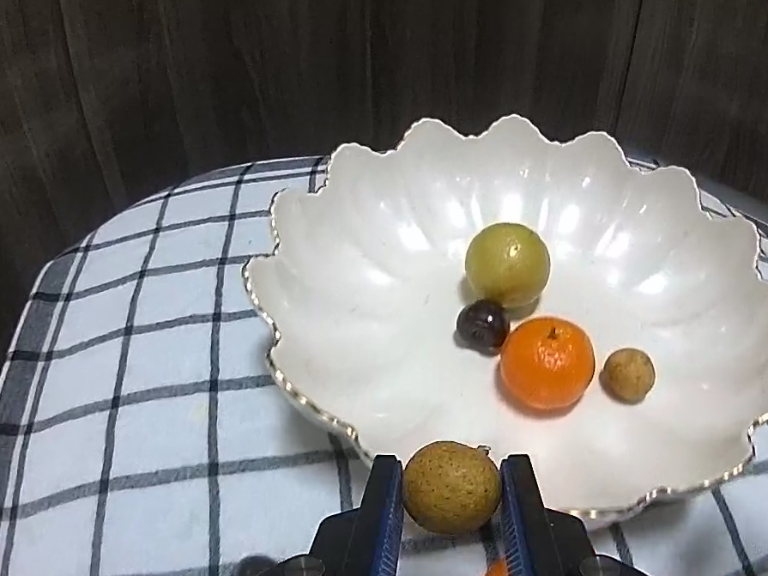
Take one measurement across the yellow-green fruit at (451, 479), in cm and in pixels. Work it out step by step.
True size ≈ 2.1 cm
Opposite edges: (451, 442), (451, 534)
Size in pixels = 534 − 442 = 92 px
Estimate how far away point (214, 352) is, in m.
0.278
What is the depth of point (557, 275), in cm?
33.0
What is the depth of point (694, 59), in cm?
46.9
